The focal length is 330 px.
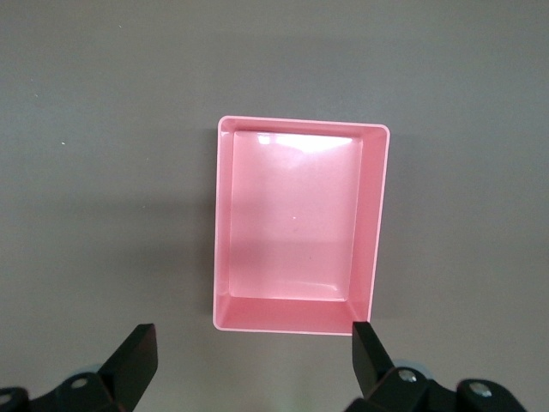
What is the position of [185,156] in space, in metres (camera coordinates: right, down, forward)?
(-0.154, -0.086, 0.564)

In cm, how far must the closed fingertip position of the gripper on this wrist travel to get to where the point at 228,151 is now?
39.4

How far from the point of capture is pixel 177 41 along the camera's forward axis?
53.5cm

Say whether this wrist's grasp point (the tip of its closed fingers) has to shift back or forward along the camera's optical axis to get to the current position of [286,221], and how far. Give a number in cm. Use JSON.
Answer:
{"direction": "forward", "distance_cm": 41.8}

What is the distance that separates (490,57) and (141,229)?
0.66m

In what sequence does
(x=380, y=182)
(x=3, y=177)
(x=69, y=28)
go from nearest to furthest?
(x=380, y=182)
(x=69, y=28)
(x=3, y=177)

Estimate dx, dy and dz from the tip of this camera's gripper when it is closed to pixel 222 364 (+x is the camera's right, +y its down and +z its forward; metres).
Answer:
(-0.091, 0.236, 0.459)

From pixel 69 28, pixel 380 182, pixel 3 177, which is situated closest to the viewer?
pixel 380 182

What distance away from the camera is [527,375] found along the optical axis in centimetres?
63.4

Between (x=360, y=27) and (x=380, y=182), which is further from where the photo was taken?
(x=360, y=27)

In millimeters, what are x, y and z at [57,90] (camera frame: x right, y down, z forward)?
(-362, -194, 545)

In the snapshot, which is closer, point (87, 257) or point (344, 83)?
point (344, 83)

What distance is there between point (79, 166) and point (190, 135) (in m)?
0.20

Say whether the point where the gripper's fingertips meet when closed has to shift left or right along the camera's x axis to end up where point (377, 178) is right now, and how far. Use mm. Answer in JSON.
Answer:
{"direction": "right", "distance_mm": 163}

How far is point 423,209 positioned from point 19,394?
590 mm

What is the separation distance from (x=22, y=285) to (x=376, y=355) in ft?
2.28

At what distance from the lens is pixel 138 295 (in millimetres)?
601

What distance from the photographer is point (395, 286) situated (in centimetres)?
60.3

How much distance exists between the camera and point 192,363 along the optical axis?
622 mm

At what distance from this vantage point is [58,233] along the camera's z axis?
0.58 m

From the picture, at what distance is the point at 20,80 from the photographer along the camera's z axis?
54.1cm

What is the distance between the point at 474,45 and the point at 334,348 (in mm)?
579

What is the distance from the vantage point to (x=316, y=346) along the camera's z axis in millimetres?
618

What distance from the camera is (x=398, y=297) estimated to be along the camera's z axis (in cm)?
60.7

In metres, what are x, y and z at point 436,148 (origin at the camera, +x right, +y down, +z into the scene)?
(0.273, -0.100, 0.566)

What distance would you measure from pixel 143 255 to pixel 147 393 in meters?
0.28

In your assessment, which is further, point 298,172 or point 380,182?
point 298,172
